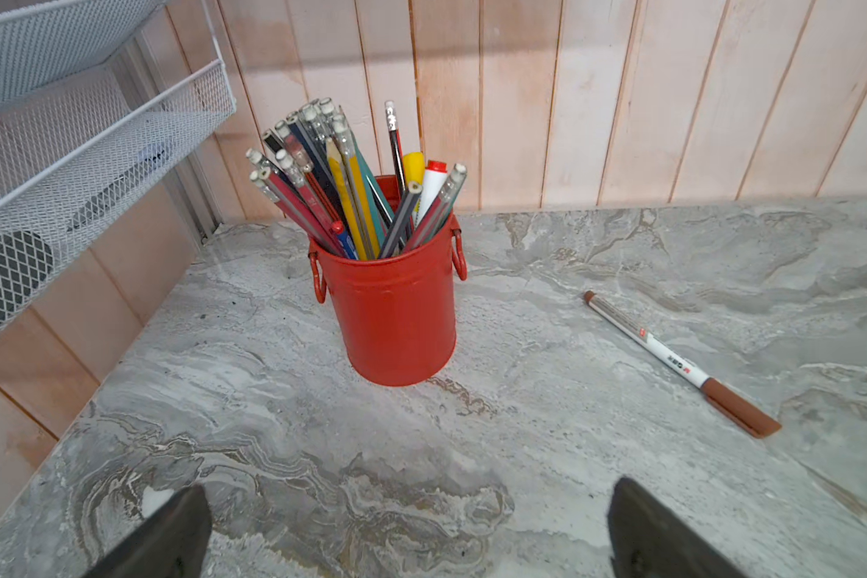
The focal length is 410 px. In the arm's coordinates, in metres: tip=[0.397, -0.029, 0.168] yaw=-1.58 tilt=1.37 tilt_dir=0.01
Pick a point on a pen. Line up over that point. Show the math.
Pen: at (724, 399)
Spot straight below the gripper: below the image
Gap right in the image ≈ 0.187 m
Gap up in the image ≈ 0.111 m
Image right, in the arm's axes = (cos(yaw), sin(yaw)) = (cos(-1.58), sin(-1.58)) = (-0.009, -1.000)
Image up, in the arm's axes = (-sin(yaw), cos(yaw)) = (1.000, -0.009)
Move = gap right · image right + gap up · image up = 0.187 · (-0.009, -1.000) + 0.111 · (1.000, -0.009) = (0.109, -0.188) m
Goal = tip + move = (0.397, -0.029) + (0.109, -0.188) = (0.506, -0.217) m
Distance to move = √(0.109² + (-0.188)²) = 0.217 m
Lined up before the move (within 0.02 m)? 0.217 ≥ 0.02, so no
